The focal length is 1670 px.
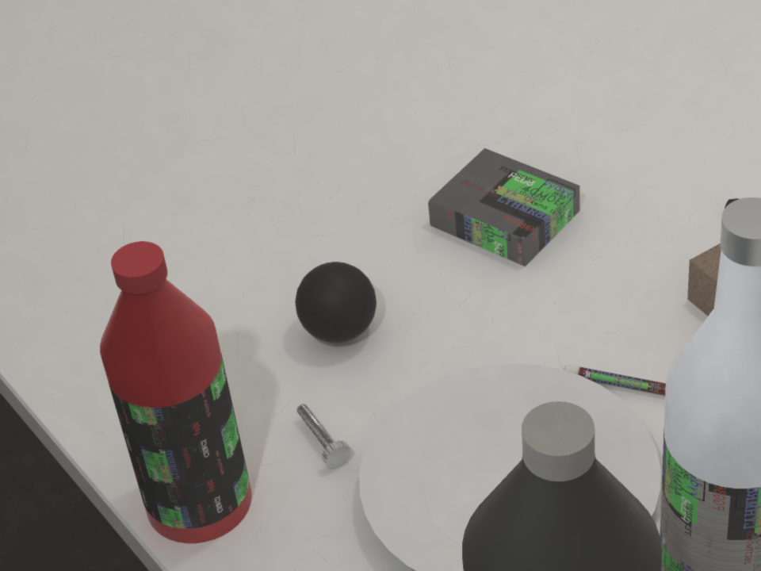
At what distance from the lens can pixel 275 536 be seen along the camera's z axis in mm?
1055

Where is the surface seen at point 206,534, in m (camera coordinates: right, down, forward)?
(-0.110, 0.157, 1.052)

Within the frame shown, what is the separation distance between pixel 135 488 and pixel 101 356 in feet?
0.497

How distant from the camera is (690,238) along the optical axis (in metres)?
1.223

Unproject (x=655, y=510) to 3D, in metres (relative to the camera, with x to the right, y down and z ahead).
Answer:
(0.171, 0.140, 1.043)

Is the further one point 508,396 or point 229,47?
point 229,47

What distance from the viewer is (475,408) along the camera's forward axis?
1105mm

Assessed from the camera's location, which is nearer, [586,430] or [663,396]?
[586,430]

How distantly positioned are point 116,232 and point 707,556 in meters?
0.571

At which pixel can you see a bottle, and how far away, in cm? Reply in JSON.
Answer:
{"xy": [173, 402], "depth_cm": 96.9}

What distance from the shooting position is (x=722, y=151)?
4.236 feet

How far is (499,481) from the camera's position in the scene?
106.5 centimetres

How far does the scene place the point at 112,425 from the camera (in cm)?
113.7

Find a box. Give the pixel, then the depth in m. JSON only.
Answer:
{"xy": [504, 206], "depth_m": 1.227}

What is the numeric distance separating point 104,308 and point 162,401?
0.894ft

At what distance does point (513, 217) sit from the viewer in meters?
1.217

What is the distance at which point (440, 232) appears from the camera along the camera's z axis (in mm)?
1252

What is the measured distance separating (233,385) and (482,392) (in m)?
0.175

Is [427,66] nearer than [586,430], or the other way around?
[586,430]
